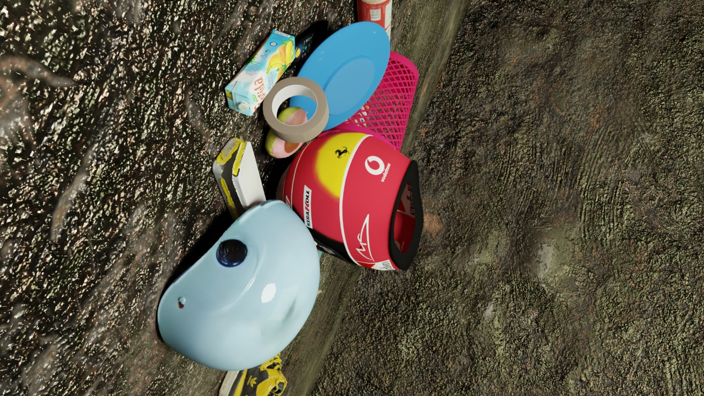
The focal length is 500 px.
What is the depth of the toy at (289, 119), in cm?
81.8
